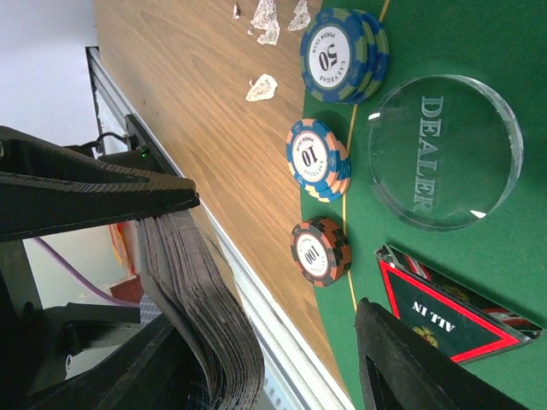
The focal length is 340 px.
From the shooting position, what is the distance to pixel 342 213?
18.7 centimetres

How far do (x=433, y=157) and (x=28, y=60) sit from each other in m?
0.658

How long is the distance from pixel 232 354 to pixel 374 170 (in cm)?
10.6

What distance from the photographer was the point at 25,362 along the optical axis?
0.121 metres

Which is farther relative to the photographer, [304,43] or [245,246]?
[245,246]

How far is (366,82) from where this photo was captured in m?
0.144

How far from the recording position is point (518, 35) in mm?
103

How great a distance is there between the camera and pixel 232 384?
0.078 metres

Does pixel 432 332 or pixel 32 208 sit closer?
pixel 32 208

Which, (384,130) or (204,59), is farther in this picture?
(204,59)

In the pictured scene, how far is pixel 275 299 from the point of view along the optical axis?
0.282 meters

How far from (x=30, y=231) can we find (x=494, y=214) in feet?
0.487

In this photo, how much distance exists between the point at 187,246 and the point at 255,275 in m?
0.217

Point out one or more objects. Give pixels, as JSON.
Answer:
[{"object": "clear DEALER button", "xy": [444, 154]}]

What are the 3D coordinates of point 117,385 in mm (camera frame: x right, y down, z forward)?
(-27, 31, 57)

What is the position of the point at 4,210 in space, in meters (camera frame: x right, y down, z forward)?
(-0.066, 0.001, 0.081)

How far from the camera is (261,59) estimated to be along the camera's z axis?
0.209m

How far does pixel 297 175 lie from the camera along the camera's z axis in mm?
192
